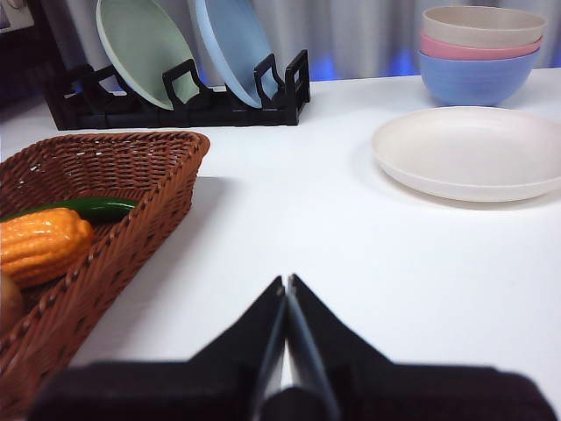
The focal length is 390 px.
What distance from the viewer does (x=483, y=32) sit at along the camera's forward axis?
17.84 inches

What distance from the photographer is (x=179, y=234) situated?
1.184ft

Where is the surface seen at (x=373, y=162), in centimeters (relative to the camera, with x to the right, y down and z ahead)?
(9.7, -5.2, 44.3)

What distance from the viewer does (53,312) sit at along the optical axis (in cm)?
20.1

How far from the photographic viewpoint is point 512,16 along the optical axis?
0.532 metres

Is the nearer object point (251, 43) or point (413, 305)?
point (413, 305)

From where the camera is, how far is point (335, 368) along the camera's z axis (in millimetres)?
69

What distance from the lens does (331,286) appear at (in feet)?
0.932

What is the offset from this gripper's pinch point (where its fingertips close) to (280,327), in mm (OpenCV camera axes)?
(-3, 2, -19)

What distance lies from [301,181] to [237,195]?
0.070 metres

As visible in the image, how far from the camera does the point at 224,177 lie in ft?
1.483

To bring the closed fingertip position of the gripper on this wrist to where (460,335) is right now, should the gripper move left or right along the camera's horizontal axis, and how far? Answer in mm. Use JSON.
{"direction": "right", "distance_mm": 103}

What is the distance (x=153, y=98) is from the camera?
1.901 feet

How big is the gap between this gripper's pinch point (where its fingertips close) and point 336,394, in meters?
0.057

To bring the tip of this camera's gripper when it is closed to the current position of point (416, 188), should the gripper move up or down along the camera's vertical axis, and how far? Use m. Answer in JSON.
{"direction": "up", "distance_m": 0.049}

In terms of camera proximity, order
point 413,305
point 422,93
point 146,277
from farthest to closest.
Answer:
1. point 422,93
2. point 146,277
3. point 413,305

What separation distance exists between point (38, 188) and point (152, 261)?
16.3cm

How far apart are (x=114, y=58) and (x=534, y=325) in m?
0.559

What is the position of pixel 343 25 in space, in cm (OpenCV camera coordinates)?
(10.0, -32.8, 71.0)

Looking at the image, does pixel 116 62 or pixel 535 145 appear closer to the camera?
pixel 535 145

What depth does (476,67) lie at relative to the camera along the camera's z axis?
475mm

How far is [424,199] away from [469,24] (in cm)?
35.1

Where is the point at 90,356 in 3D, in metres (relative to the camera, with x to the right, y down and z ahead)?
(-0.125, 0.093, 0.252)

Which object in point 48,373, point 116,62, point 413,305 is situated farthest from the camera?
point 116,62

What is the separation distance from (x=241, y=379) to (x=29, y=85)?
1028 mm

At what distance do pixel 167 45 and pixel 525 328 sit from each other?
644mm

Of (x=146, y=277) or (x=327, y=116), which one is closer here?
(x=146, y=277)
